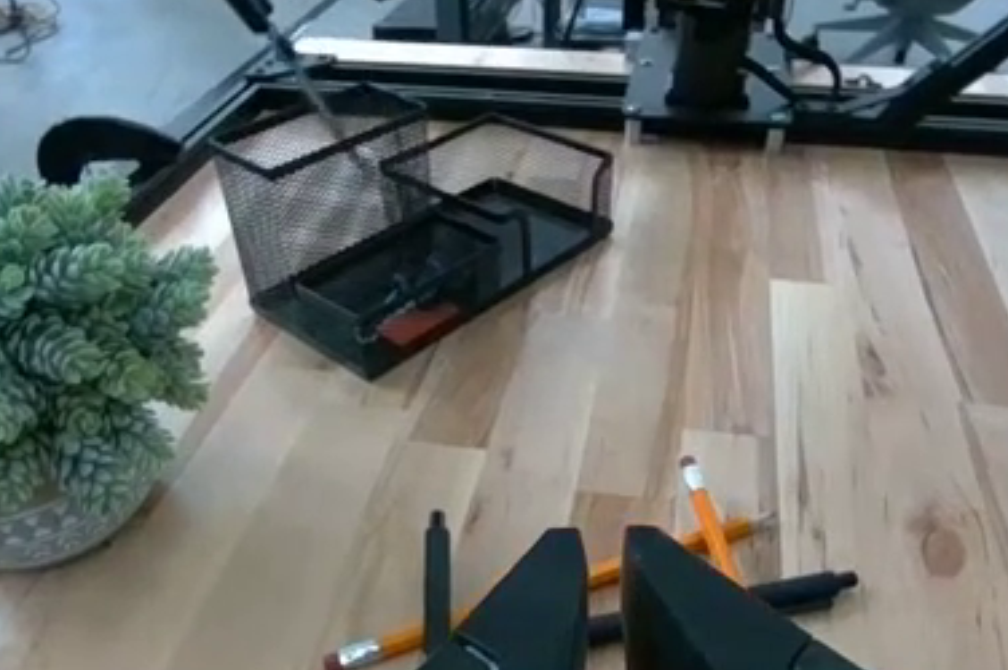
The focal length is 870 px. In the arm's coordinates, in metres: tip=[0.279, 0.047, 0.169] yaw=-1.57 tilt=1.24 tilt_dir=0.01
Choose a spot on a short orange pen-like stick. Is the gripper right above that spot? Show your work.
Short orange pen-like stick: pixel (690, 467)
Spot straight below the gripper: below the image
Error right in the image ≈ 0.052 m
Error up in the image ≈ 0.215 m
Image right, in the arm's axes = (cos(yaw), sin(yaw)) = (cos(-1.57), sin(-1.57)) = (0.001, -1.000)
Image up, in the arm's axes = (-sin(yaw), cos(yaw)) = (1.000, 0.001)
Move = error right × image right + error up × image up = 0.052 × (0.001, -1.000) + 0.215 × (1.000, 0.001) = (0.215, -0.052) m
Target = tip + move = (0.279, 0.047) + (0.215, -0.052) = (0.494, -0.005) m
Distance to move = √(0.215² + (-0.052)²) = 0.221 m
Lined up (within 0.02 m)? 0.221 ≥ 0.02, so no
